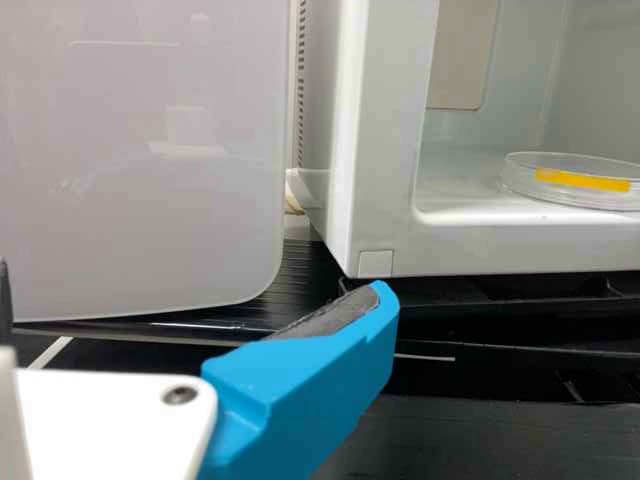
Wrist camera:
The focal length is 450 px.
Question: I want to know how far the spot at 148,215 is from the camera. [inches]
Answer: Approximately 9.4 inches.

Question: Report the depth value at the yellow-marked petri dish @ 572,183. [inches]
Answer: Approximately 9.8 inches.

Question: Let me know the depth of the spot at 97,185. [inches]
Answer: Approximately 9.0 inches.

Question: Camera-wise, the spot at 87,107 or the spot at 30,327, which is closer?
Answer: The spot at 87,107.

